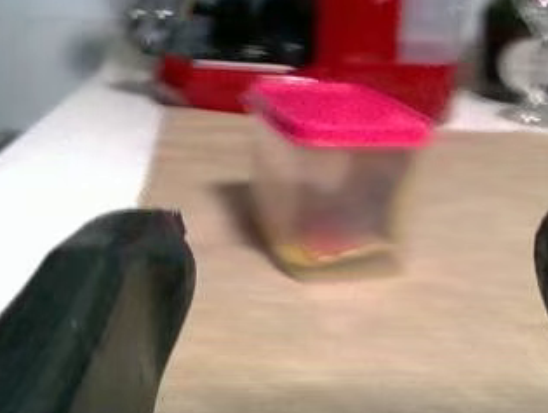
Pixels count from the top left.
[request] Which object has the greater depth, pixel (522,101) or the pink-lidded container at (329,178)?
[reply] pixel (522,101)
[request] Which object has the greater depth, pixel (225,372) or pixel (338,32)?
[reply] pixel (338,32)
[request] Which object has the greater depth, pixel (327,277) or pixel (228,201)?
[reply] pixel (228,201)
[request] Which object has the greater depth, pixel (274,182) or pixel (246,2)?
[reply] pixel (246,2)
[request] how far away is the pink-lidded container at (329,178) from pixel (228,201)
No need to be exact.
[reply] 11 centimeters
